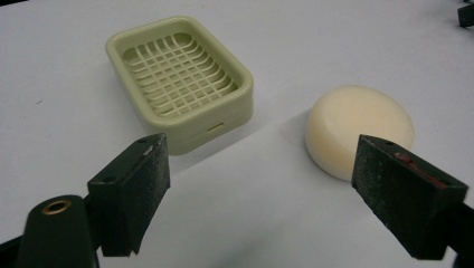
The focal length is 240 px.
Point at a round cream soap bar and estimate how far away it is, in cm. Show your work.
Location: (354, 111)
Opposite edges: (308, 152), (398, 104)
Span in pixels = √((398 - 308)² + (152 - 104)²) = 102 px
True span ≈ 6.8 cm
Distance = focal length · true span / span in pixels = 240 · 6.8 / 102 = 16.0 cm
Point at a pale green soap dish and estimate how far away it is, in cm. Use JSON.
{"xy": [187, 80], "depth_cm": 20.4}
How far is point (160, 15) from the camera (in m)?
0.288
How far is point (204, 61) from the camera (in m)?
0.213
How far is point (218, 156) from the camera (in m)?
0.178
